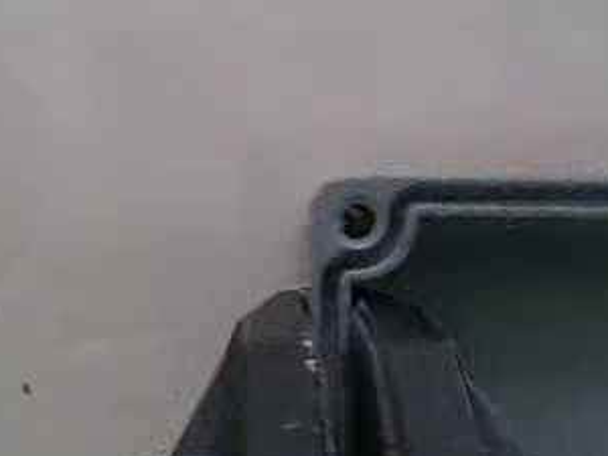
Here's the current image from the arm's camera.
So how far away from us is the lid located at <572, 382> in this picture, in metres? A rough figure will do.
Estimated at 0.10m.

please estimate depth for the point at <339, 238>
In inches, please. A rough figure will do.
Roughly 4in.

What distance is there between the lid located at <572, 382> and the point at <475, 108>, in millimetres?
I get 37mm.

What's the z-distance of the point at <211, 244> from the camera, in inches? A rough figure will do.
Somewhere near 4in.

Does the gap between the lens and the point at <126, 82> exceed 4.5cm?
Yes.

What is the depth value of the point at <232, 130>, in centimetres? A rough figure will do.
About 10cm.

